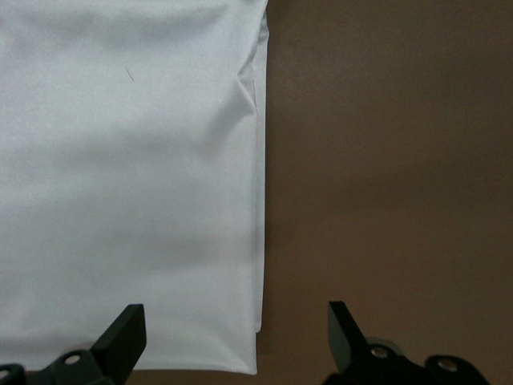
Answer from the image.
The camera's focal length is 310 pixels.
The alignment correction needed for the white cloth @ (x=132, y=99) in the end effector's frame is 9.3 centimetres left and 12.6 centimetres up.
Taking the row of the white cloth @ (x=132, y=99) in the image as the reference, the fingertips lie below it.
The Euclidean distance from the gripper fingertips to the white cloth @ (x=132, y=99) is 19.1 centimetres.
